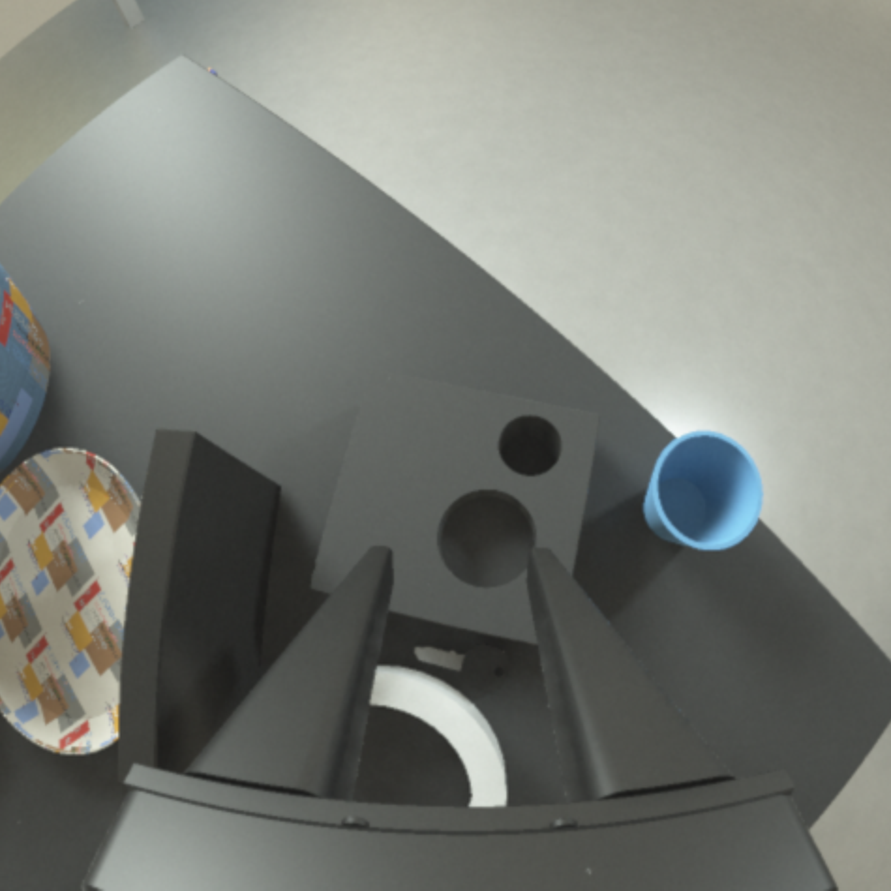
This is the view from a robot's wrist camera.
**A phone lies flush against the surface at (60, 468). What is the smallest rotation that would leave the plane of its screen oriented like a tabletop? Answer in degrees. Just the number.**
36

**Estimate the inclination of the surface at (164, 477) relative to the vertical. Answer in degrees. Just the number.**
90

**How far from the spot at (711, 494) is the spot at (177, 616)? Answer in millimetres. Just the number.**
219

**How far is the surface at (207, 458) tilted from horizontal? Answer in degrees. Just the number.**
90

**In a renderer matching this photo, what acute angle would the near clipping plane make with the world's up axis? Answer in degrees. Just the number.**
72

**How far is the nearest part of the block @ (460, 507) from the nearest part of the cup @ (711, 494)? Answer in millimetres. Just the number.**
24

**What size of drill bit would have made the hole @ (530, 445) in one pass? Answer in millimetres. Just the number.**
26

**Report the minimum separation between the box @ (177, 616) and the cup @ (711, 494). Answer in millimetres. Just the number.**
159

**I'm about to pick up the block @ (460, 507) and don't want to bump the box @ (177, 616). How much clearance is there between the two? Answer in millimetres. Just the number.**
30

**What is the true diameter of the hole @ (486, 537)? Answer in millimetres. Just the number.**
39

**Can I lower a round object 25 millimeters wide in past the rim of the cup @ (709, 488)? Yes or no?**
yes

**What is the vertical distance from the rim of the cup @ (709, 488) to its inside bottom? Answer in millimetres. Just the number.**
39

